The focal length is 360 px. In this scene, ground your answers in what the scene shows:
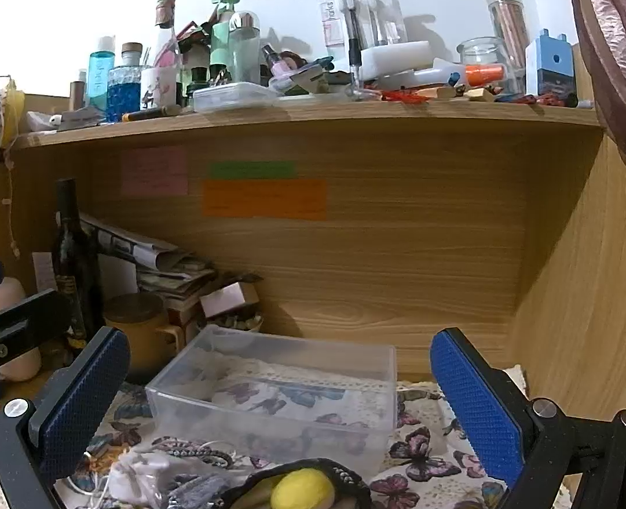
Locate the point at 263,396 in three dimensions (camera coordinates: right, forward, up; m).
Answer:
(-0.062, 0.445, -0.188)

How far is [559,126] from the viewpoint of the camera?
280 millimetres

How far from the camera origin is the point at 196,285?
53.1 cm

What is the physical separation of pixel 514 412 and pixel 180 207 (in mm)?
595

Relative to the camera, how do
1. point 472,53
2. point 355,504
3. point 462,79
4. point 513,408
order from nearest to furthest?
point 513,408 → point 355,504 → point 462,79 → point 472,53

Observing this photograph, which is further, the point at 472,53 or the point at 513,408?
the point at 472,53

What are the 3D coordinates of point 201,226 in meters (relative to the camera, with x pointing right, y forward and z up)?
(-0.188, 0.585, 0.046)

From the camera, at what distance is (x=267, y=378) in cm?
48.3

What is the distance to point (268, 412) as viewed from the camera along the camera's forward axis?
1.354ft

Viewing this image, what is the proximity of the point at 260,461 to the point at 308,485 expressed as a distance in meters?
0.136

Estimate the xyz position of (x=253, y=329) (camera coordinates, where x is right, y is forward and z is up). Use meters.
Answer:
(-0.089, 0.531, -0.115)

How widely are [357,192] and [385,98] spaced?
234mm

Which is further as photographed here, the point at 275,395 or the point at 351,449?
the point at 275,395

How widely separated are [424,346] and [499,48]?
45.5 cm

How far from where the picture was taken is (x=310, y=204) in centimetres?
54.2

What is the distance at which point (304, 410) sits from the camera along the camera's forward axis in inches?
16.61

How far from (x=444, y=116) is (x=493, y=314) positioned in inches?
14.71

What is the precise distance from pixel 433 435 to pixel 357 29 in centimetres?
52.4

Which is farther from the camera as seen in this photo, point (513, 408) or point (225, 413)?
point (225, 413)

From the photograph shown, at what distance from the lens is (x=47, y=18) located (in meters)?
0.538

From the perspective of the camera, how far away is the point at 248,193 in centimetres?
55.5

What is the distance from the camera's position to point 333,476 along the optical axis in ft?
0.792

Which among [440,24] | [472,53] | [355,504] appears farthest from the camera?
[440,24]
